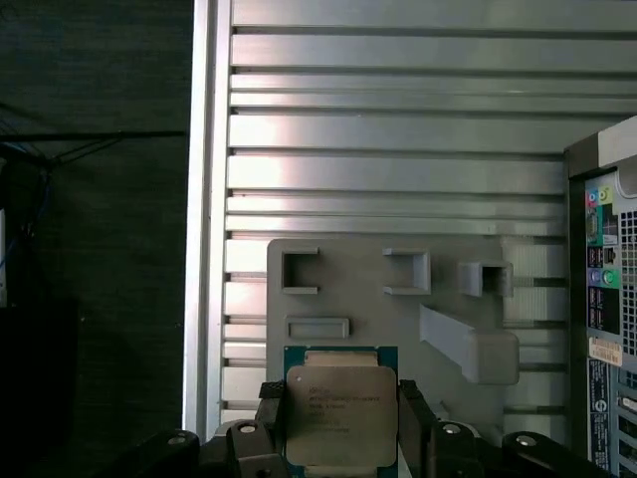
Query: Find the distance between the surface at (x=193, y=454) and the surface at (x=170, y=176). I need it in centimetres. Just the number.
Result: 123.3
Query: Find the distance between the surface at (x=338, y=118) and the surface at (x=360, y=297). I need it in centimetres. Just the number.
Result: 17.1
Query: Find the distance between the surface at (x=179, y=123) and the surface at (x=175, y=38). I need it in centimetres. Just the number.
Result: 28.2
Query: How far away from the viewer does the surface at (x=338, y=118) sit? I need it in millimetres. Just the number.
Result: 377
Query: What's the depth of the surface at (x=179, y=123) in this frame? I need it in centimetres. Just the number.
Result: 124.1
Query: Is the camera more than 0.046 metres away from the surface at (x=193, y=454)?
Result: yes
